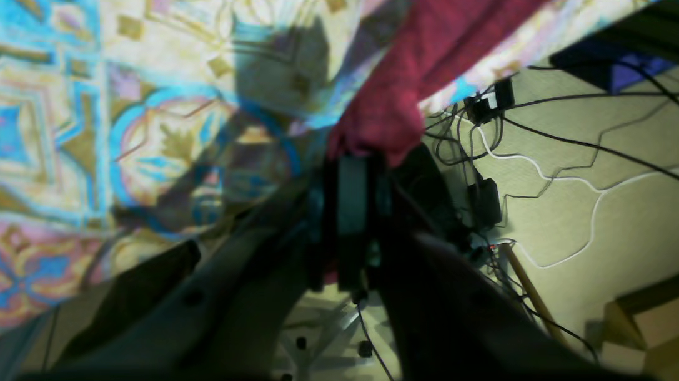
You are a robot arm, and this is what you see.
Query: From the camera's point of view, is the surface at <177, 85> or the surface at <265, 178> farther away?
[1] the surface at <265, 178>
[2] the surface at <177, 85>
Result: [1]
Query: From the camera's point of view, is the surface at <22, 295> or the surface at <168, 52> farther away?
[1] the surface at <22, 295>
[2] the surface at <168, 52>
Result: [1]
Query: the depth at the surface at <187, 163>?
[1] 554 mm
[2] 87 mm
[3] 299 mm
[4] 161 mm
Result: [4]
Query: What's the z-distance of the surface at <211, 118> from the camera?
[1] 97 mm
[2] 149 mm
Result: [2]
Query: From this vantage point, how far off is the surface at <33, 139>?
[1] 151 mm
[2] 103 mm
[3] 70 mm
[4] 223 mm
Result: [1]
